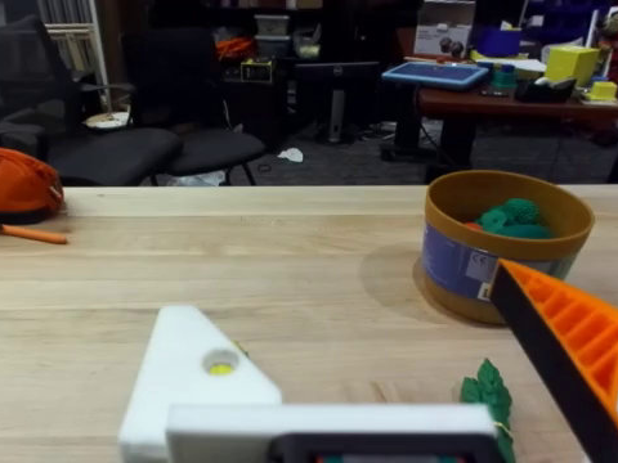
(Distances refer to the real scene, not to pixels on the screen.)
distance between point x=507, y=162 and point x=595, y=66	1.4 m
how much farther point x=343, y=166 is than point x=595, y=66	1.5 m
far object point x=507, y=162 vs point x=205, y=264	point x=507, y=162
point x=241, y=333 z-depth	0.4 m
straight-line distance point x=343, y=166 to point x=94, y=192	2.5 m
point x=94, y=192 camera range	0.6 m
straight-line distance point x=440, y=67 to point x=205, y=264	1.5 m
